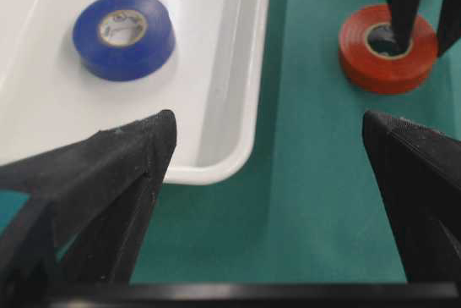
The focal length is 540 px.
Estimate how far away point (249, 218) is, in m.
0.351
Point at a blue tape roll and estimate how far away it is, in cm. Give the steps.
Position in the image: (122, 33)
Opposite edges: (78, 52), (170, 21)
Size in the image = sqrt((170 - 78)^2 + (52 - 21)^2) = 97 px
Actual size ≈ 7.2 cm
Distance from the camera = focal length * actual size / size in the image = 540 * 7.2 / 97 = 40.1 cm
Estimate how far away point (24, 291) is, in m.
0.086
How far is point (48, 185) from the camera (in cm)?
10.0
